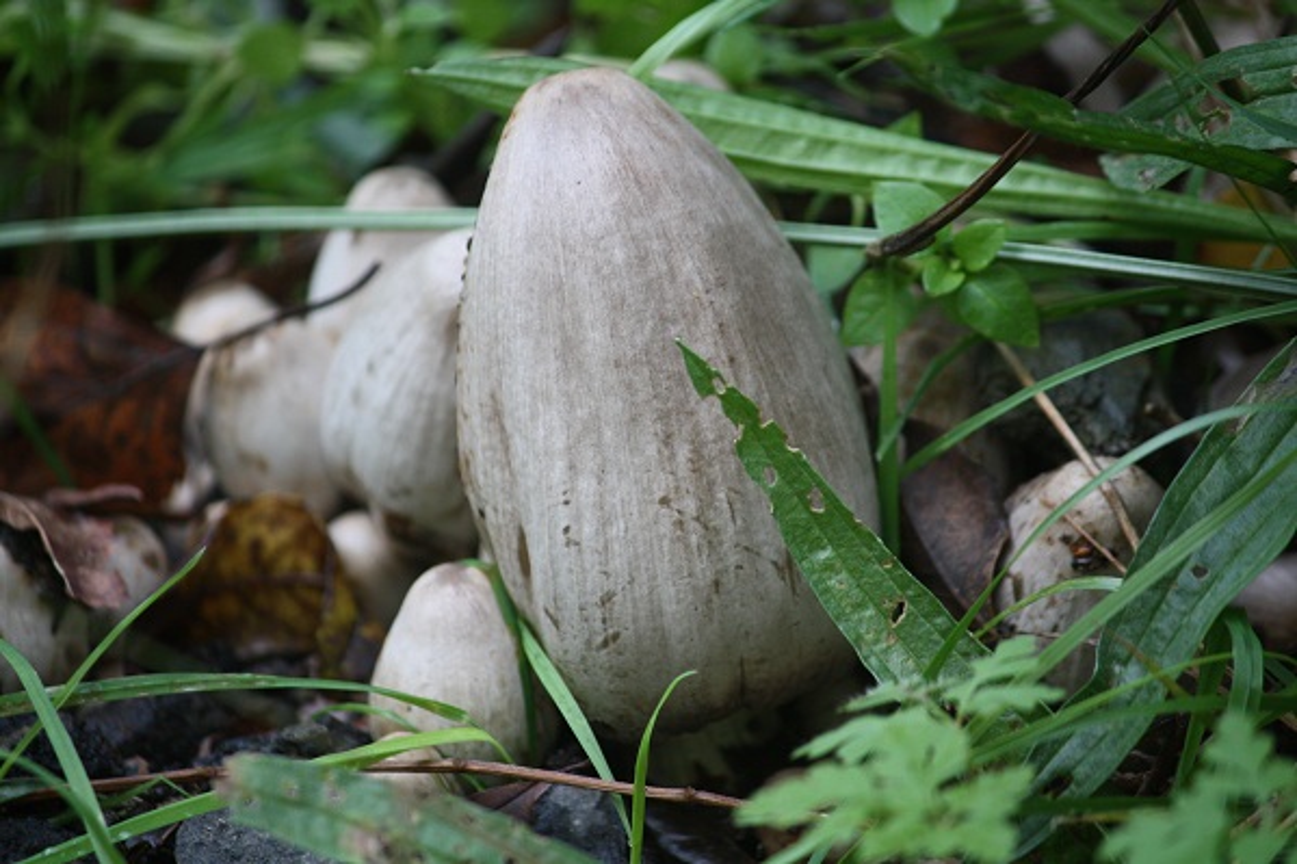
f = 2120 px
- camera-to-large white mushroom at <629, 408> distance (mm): 229
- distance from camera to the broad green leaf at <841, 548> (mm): 224
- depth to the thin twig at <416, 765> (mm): 230
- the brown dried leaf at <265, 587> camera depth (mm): 288
